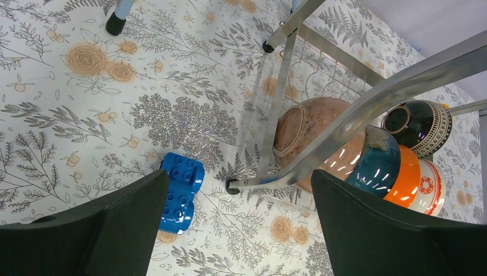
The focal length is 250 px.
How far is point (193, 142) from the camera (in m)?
0.355
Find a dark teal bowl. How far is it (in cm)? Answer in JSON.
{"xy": [373, 176], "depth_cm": 30.1}
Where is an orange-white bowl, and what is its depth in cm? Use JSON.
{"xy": [401, 195], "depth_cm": 33.0}
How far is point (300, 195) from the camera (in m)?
0.419
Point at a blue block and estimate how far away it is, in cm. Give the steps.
Pixel: (185, 169)
Edges: (166, 231), (186, 157)
Span in pixels = √((186 - 166)² + (231 - 157)²) = 77 px
True span ≈ 9.3 cm
Distance = focal length · true span / span in pixels = 250 · 9.3 / 77 = 30.2 cm
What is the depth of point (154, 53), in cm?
35.5
